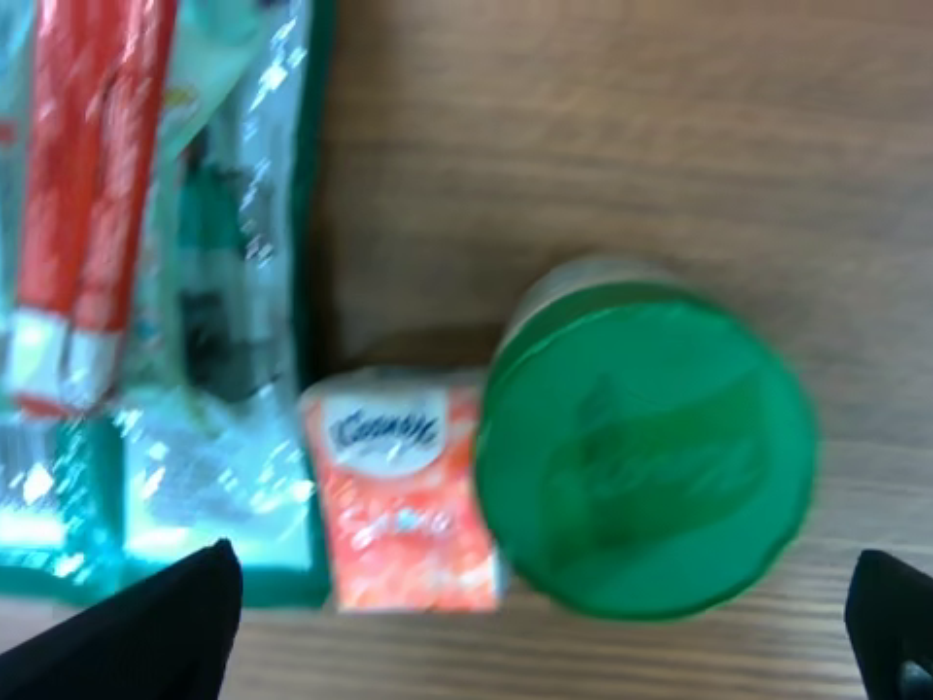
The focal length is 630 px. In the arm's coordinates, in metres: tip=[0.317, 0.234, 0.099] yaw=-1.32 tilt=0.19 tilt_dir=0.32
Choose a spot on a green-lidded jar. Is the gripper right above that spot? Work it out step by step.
Green-lidded jar: pixel (646, 448)
Where the gripper would land: (545, 502)
Gap right in the picture ≈ 0.018 m
Gap up in the picture ≈ 0.011 m
Picture right, in the arm's axes = (cos(yaw), sin(yaw)) = (cos(-1.32), sin(-1.32)) = (0.248, -0.969)
Picture up, in the arm's axes = (-sin(yaw), cos(yaw)) = (0.969, 0.248)
Move = gap right × picture right + gap up × picture up = 0.018 × (0.248, -0.969) + 0.011 × (0.969, 0.248) = (0.015, -0.015) m
New position = tip + move = (0.317, 0.234) + (0.015, -0.015) = (0.332, 0.219) m
Length of the move = √(0.015² + (-0.015)²) = 0.021 m
Lined up (within 0.02 m)? 0.021 ≥ 0.02, so no
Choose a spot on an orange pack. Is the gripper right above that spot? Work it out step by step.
Orange pack: pixel (401, 492)
Where the gripper would land: (545, 502)
Gap right in the picture ≈ -0.042 m
Gap up in the picture ≈ -0.028 m
Picture right, in the arm's axes = (cos(yaw), sin(yaw)) = (cos(-1.32), sin(-1.32)) = (0.248, -0.969)
Picture up, in the arm's axes = (-sin(yaw), cos(yaw)) = (0.969, 0.248)
Move = gap right × picture right + gap up × picture up = -0.042 × (0.248, -0.969) + (-0.028) × (0.969, 0.248) = (-0.038, 0.034) m
New position = tip + move = (0.317, 0.234) + (-0.038, 0.034) = (0.279, 0.268) m
Length of the move = √((-0.038)² + 0.034²) = 0.051 m
Lined up (within 0.02 m)? 0.051 ≥ 0.02, so no
